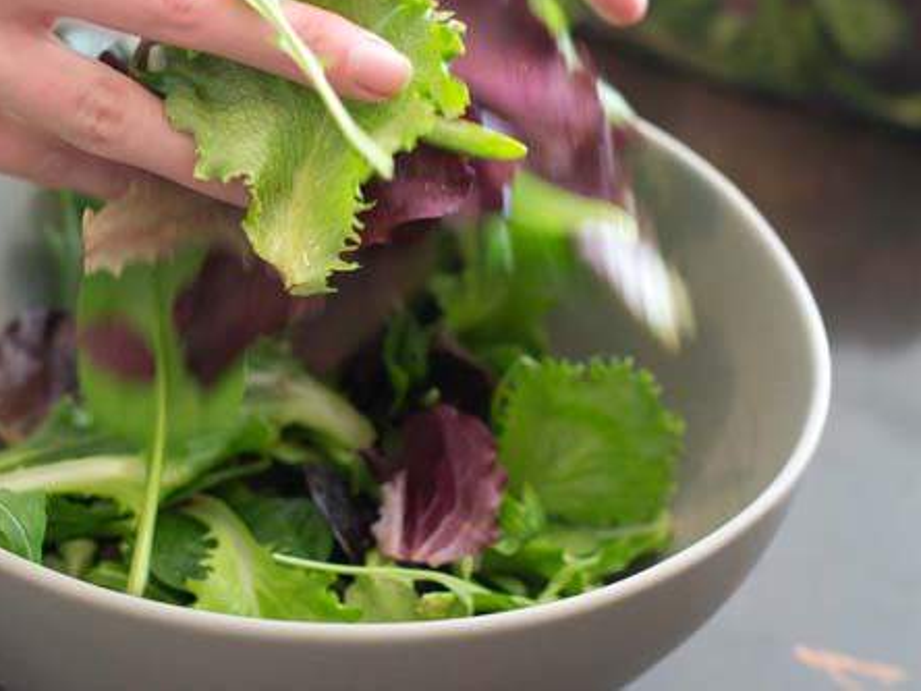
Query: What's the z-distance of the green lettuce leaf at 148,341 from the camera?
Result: That's 0.546 m.
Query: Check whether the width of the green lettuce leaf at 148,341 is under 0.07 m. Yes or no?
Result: Yes.
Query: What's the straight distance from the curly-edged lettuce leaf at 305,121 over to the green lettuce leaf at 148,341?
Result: I'd say 0.075 m.
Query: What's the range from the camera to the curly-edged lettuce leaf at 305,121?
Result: Looks like 0.498 m.
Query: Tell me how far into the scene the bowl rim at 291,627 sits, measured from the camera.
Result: Roughly 0.477 m.
